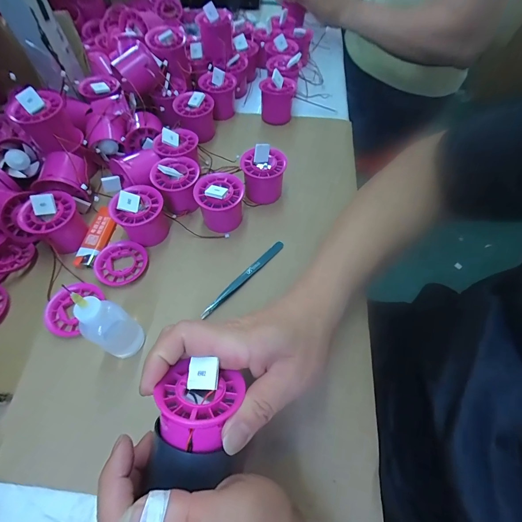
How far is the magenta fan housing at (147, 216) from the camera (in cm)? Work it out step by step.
Endpoints: (110, 216), (166, 216)
Real size ~ 6.3 cm
Size in the image = 166 - 110 = 56 px
Focal length ~ 300 px
Distance from the camera = focal length * real size / size in the image = 300 * 6.3 / 56 = 33.8 cm
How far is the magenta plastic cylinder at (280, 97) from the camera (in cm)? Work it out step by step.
Endpoints: (276, 68), (266, 123)
Real size ~ 8.6 cm
Size in the image = sqrt((276 - 266)**2 + (123 - 68)**2) = 56 px
Distance from the camera = focal length * real size / size in the image = 300 * 8.6 / 56 = 46.1 cm
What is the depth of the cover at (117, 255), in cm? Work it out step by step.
Endpoints: (93, 264), (148, 264)
Real size ~ 6.2 cm
Size in the image = 148 - 93 = 55 px
Distance from the camera = focal length * real size / size in the image = 300 * 6.2 / 55 = 33.8 cm
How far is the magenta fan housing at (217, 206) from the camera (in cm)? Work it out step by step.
Endpoints: (221, 172), (221, 234)
Real size ~ 7.3 cm
Size in the image = 234 - 172 = 62 px
Distance from the camera = focal length * real size / size in the image = 300 * 7.3 / 62 = 35.3 cm
